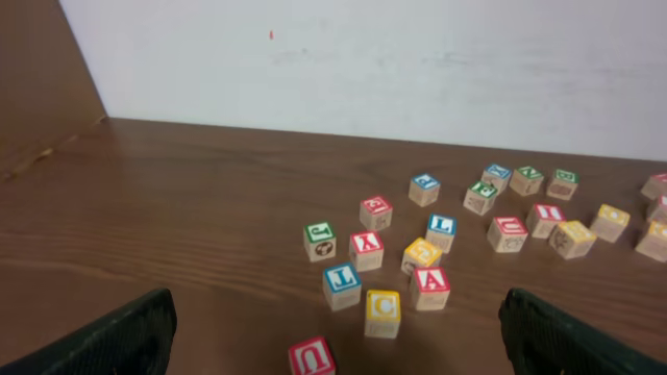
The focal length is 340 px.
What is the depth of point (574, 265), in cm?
38.6
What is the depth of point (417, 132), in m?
0.600
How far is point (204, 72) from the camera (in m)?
0.589
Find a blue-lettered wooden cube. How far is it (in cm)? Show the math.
Pixel: (341, 282)
Edge pixels: (336, 265), (348, 306)
Size in pixels = sqrt((348 - 336)^2 + (306 - 265)^2) = 43 px
Physical size: about 4.2 cm
Depth = focal length * physical size / size in pixels = 340 * 4.2 / 43 = 33.2 cm
